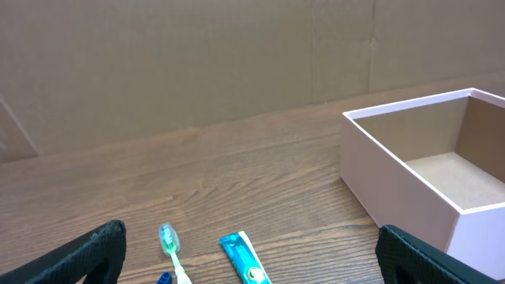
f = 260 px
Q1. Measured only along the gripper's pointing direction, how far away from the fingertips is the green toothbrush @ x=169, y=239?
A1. around 14.6 cm

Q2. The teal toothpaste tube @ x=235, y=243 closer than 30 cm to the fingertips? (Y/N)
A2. Y

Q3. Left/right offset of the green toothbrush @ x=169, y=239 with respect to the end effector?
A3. 9.7 cm left

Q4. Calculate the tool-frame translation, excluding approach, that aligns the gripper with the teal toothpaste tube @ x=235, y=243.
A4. 2.0 cm left, 15.7 cm down

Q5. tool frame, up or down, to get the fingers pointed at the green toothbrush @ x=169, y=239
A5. down

